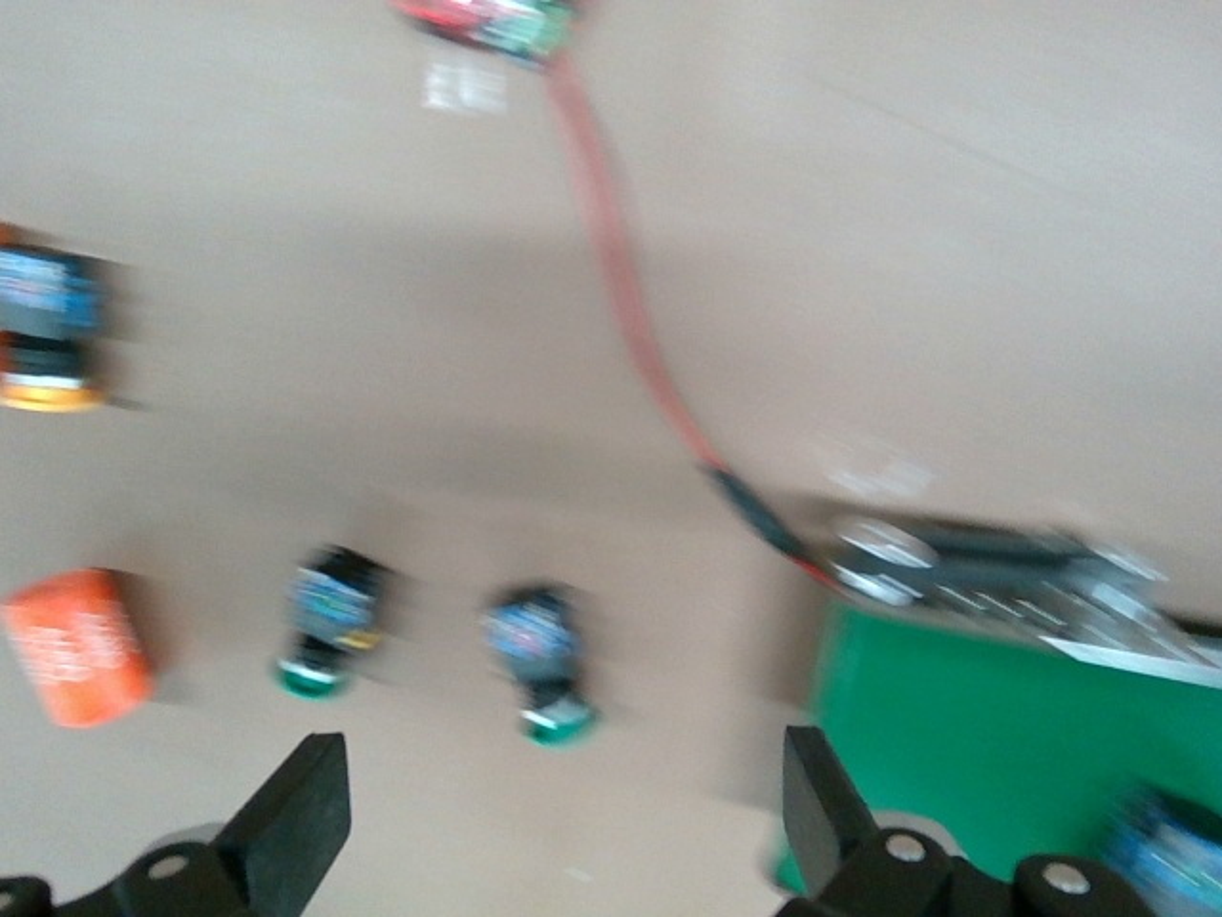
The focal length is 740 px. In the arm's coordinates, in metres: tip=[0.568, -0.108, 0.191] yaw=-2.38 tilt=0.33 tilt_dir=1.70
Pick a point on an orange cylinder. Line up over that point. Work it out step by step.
Orange cylinder: at (69, 629)
Spot straight below the gripper: (677, 454)
Gap right in the image ≈ -0.336 m
Gap up in the image ≈ -0.106 m
Image right, in the arm's axes = (cos(yaw), sin(yaw)) = (cos(-2.38), sin(-2.38)) = (-0.724, -0.690)
Image up, in the arm's axes = (-sin(yaw), cos(yaw)) = (0.690, -0.724)
Move = gap right × image right + gap up × image up = -0.336 × (-0.724, -0.690) + (-0.106) × (0.690, -0.724) = (0.170, 0.309) m
Goal = tip + move = (0.568, -0.108) + (0.170, 0.309) = (0.738, 0.201) m
Length of the move = √(0.170² + 0.309²) = 0.353 m
Already lined up (within 0.02 m)? 0.353 ≥ 0.02, so no
